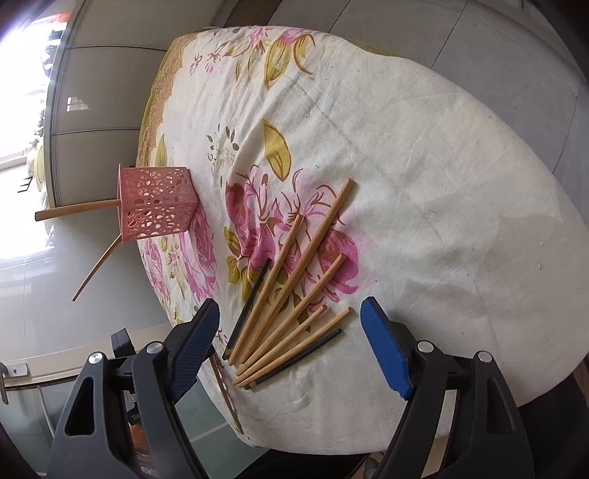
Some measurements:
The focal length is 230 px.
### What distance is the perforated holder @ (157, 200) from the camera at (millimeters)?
227 millimeters

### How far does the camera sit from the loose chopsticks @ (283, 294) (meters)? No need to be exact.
0.17 meters

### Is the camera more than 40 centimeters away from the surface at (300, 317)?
No

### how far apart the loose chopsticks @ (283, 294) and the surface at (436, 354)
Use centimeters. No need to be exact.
12 centimeters

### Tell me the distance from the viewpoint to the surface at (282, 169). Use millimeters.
157 millimeters

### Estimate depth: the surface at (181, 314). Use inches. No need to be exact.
16 inches

